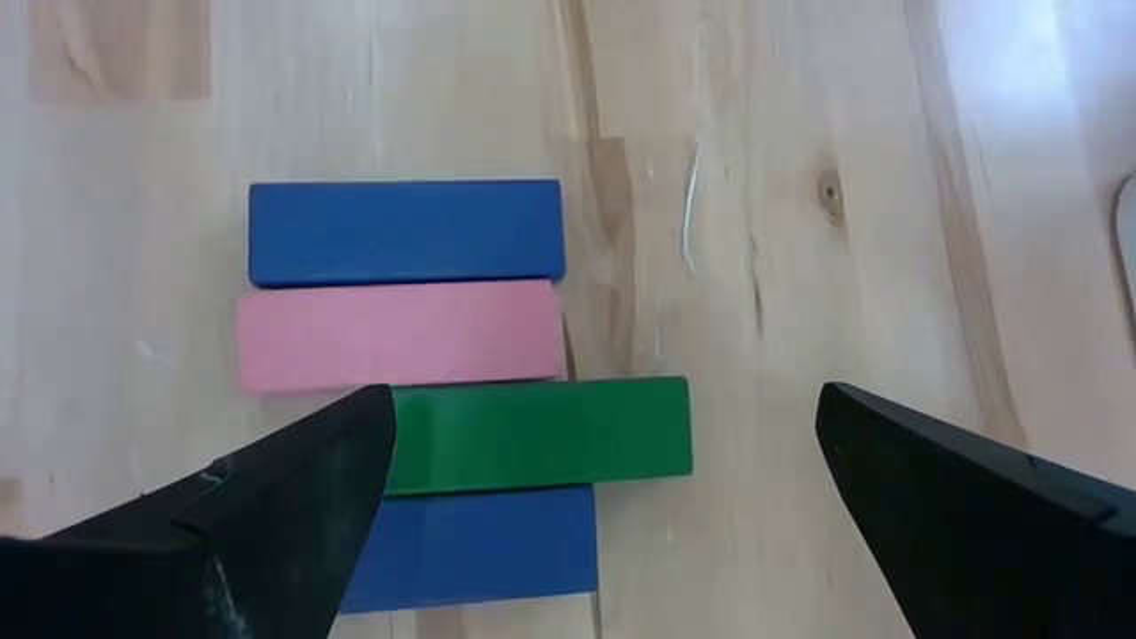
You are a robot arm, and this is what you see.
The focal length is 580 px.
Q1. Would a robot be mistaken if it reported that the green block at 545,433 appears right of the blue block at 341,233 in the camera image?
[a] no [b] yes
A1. [a]

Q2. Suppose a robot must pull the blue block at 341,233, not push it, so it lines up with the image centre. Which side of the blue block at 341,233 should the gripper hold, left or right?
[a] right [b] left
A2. [a]

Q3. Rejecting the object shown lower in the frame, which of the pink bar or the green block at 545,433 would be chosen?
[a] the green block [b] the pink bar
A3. [b]

